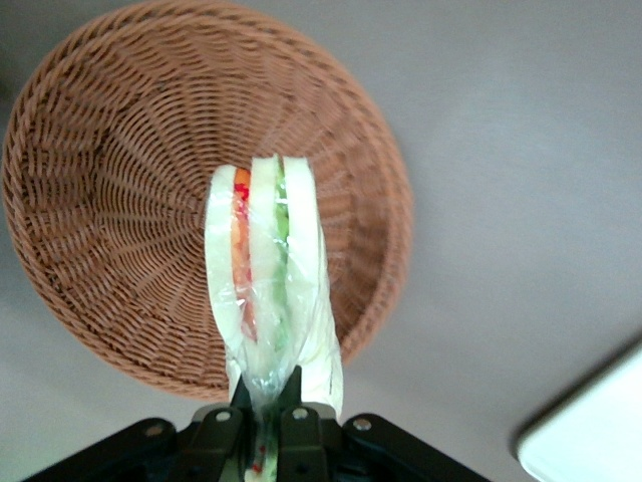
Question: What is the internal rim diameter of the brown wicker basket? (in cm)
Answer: 26.7

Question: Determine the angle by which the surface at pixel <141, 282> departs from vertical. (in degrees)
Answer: 82

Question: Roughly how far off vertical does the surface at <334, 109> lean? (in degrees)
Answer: 28

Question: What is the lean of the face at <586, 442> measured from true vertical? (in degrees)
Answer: 89

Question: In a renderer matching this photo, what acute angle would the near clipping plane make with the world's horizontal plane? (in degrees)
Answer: 19

